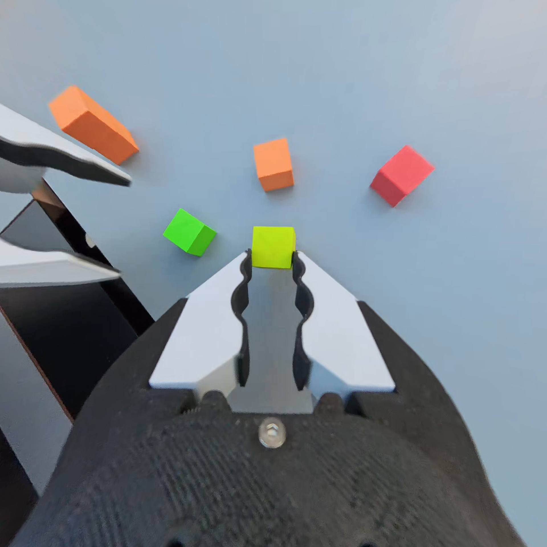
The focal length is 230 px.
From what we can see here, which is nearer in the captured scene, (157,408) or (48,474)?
(157,408)

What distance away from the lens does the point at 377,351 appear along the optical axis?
0.072 m

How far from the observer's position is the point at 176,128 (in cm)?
21.1

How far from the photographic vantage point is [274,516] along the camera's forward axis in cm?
3.9

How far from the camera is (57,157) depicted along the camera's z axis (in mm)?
121

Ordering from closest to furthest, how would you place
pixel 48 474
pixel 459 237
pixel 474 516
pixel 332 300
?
pixel 474 516, pixel 332 300, pixel 459 237, pixel 48 474

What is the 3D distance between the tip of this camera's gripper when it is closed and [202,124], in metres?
0.147

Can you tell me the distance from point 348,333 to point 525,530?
0.211 meters

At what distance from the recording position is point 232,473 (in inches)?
1.73

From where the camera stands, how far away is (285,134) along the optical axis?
195mm

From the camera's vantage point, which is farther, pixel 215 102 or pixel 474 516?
pixel 215 102

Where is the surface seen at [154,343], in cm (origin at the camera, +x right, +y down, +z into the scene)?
(-3.9, 2.3, 7.5)

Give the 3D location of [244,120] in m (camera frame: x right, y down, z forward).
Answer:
(-0.025, -0.134, 0.202)

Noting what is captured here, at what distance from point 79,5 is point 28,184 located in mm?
249

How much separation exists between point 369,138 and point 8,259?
233 mm

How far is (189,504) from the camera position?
0.040m

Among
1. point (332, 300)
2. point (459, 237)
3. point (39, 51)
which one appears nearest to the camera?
point (332, 300)

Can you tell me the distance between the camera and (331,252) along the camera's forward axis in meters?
0.182

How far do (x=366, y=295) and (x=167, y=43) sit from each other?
0.296 meters

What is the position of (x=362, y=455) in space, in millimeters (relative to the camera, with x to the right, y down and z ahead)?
(18, 37, 47)

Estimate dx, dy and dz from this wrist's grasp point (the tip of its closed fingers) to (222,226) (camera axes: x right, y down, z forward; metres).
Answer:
(-0.044, -0.026, 0.045)

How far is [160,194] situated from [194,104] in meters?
0.088

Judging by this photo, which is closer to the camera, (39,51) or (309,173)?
(309,173)

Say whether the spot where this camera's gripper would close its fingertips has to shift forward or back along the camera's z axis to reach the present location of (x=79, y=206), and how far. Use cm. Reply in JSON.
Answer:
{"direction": "forward", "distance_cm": 6.7}

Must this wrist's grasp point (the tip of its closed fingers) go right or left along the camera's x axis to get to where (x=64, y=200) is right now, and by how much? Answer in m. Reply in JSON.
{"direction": "left", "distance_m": 0.203}

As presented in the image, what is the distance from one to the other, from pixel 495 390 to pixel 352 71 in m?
0.265

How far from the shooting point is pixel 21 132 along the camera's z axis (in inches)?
4.38
